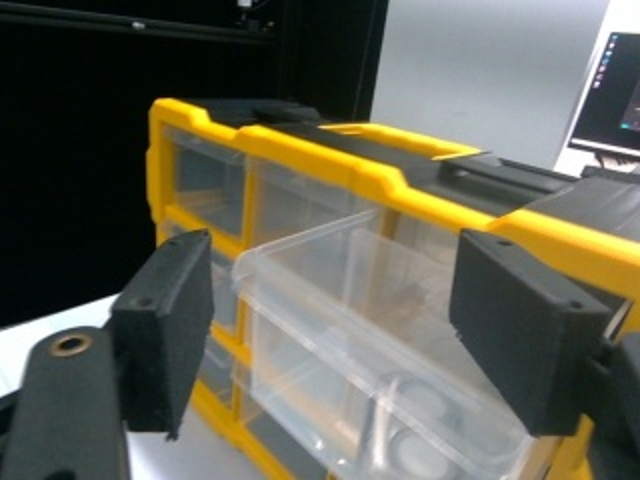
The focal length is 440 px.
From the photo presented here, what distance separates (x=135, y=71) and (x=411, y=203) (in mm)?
1161

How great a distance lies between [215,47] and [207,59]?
0.046m

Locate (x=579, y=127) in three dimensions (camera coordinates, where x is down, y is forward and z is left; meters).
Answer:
(-0.369, 1.464, -0.842)

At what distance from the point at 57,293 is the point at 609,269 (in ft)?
4.386

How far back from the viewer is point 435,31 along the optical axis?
159.6 cm

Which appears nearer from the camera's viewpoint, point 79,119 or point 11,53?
point 11,53

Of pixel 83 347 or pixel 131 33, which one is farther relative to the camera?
pixel 131 33

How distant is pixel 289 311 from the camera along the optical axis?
6.29 inches

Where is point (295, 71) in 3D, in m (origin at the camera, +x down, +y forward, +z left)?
(-0.596, 1.527, 0.090)

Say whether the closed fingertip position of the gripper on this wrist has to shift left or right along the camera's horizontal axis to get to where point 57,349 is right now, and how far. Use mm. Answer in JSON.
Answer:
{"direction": "left", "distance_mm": 41}

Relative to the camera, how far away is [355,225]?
8.88 inches

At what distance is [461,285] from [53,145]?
47.21 inches

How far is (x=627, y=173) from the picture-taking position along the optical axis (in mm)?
1420

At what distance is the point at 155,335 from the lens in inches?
2.67

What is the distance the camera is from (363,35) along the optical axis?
1.512 meters

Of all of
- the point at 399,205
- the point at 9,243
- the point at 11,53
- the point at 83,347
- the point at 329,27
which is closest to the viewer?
the point at 83,347

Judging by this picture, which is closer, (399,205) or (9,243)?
(399,205)

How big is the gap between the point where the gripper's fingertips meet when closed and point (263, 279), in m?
0.060

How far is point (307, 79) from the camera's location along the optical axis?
64.25 inches

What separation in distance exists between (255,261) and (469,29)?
164.5 cm

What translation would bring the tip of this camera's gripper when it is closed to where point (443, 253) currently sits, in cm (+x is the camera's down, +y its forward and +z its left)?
(0.0, 10.7, -5.9)

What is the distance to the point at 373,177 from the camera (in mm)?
237

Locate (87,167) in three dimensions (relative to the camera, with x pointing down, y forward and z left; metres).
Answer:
(-0.196, 1.127, 0.627)

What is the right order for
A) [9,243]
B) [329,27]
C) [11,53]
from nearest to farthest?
[11,53]
[9,243]
[329,27]

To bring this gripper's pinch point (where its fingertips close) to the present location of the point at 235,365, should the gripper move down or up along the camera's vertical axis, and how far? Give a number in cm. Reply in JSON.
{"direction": "down", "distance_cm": 10.7}

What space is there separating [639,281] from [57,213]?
124.7 centimetres

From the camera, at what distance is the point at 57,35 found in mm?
976
